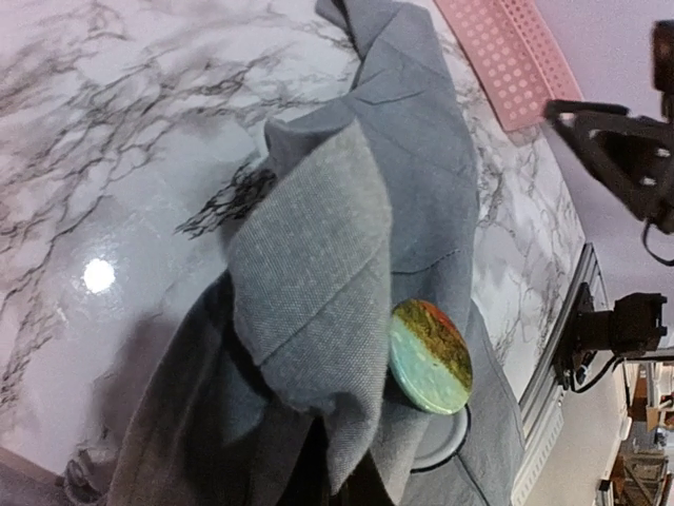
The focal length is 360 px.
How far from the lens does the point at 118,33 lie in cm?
17.5

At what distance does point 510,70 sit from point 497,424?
395 mm

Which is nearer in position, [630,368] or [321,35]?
[321,35]

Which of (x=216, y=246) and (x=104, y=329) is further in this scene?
(x=216, y=246)

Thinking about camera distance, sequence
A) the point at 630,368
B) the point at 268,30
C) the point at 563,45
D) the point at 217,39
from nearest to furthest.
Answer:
the point at 217,39
the point at 268,30
the point at 563,45
the point at 630,368

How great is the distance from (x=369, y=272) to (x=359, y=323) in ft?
0.035

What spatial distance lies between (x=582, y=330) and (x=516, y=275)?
217 mm

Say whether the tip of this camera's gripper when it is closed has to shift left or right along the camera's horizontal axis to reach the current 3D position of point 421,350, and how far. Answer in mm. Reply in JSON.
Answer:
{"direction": "right", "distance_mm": 29}

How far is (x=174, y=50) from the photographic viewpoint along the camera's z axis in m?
0.196

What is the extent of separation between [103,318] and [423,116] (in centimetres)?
27.0

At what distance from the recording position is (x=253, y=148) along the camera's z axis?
0.708 feet

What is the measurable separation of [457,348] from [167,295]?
143 mm

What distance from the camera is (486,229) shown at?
1.114ft

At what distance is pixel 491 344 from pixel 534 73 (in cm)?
30.6

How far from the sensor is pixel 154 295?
0.171 m

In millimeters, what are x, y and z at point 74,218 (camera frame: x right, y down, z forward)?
(-135, -15, 153)

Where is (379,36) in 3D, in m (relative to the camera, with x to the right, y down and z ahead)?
(0.041, -0.189, 0.282)

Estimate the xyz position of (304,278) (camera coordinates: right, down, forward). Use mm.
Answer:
(-6, 6, 73)

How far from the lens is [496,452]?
29.0 centimetres

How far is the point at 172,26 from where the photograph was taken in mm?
197

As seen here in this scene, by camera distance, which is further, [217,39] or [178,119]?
[217,39]

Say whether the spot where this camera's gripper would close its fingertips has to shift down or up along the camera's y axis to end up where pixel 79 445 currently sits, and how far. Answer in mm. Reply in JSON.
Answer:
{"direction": "down", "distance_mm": 48}

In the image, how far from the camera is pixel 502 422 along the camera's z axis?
305 mm

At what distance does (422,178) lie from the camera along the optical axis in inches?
10.47

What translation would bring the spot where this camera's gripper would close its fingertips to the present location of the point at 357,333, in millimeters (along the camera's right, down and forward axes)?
(5, -35, -19)

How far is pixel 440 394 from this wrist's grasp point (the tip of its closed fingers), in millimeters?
38

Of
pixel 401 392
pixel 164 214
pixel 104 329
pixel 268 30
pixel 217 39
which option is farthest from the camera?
pixel 268 30
